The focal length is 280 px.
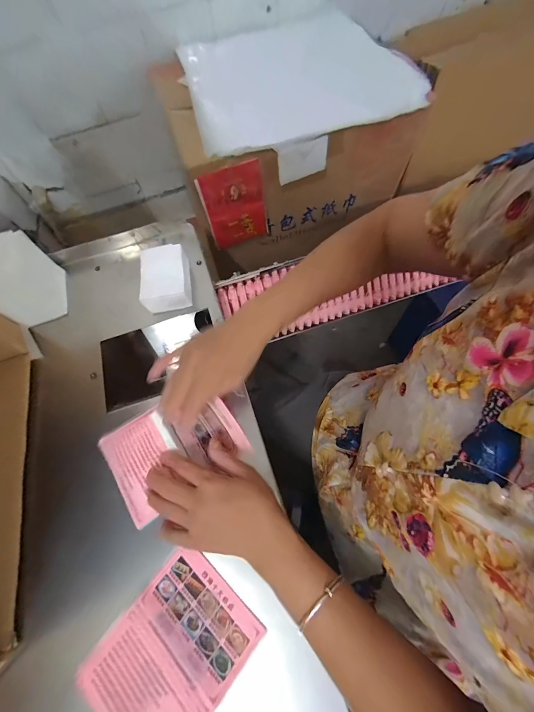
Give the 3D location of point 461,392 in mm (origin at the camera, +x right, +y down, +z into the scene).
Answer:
(142, 26, 208)

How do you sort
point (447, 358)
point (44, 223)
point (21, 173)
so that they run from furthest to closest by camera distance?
point (44, 223), point (21, 173), point (447, 358)

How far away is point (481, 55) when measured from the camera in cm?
69.5

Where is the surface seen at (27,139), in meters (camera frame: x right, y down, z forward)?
(-0.576, -0.522, 0.649)

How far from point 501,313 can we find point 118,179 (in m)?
0.98

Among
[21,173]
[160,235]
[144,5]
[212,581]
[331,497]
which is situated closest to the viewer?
[212,581]

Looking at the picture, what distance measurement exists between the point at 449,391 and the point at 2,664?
48.9 cm

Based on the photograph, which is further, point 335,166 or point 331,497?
point 335,166

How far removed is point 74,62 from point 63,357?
667mm

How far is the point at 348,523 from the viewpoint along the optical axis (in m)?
0.34

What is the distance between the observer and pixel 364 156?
1.891 ft

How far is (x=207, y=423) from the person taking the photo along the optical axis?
0.37 metres

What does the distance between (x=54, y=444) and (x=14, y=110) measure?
0.75m

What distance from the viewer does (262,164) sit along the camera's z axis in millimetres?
513

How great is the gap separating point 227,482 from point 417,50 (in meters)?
1.05

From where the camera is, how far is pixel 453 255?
25.7cm

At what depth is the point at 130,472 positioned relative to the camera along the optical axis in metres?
0.34

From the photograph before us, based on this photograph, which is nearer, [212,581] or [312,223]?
[212,581]

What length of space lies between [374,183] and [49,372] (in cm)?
76.8

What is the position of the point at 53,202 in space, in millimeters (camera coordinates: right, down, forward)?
(-607, -438, 774)

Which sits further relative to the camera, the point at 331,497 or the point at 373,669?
the point at 331,497

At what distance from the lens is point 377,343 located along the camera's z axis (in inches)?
44.09

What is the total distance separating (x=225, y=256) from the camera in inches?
28.45
